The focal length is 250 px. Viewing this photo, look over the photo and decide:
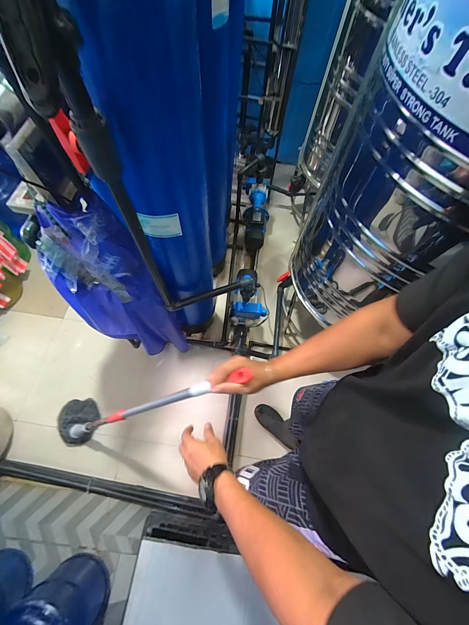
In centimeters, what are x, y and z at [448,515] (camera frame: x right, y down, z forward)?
(17.5, 16.6, 20.7)

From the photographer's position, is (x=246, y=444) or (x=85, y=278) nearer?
(x=85, y=278)

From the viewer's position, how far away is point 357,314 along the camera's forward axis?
1.467ft

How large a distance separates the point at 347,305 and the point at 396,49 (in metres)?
0.75

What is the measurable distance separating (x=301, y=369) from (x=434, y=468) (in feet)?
0.93

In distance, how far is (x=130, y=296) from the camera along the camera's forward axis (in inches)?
37.33

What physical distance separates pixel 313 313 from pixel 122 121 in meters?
1.04

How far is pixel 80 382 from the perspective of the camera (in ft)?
4.96

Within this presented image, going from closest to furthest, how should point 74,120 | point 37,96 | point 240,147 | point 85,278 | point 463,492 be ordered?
1. point 463,492
2. point 37,96
3. point 74,120
4. point 85,278
5. point 240,147

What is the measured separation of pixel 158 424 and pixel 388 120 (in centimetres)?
152.5

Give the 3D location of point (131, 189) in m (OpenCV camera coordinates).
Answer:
(-0.246, -0.293, 0.603)

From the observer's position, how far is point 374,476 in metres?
0.31

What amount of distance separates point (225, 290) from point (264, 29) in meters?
1.46

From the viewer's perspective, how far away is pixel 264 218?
169.9 cm

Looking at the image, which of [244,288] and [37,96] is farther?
[244,288]

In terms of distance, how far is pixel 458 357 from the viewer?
0.808ft

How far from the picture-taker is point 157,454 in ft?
4.24

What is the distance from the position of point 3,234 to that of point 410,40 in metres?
1.90

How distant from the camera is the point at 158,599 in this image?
0.94 meters

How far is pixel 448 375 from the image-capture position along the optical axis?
0.808 ft

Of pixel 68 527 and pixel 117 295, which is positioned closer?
pixel 117 295

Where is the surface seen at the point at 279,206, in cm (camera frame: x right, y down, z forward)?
(36.2, -86.0, 204.8)

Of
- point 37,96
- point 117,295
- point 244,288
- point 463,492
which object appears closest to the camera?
point 463,492
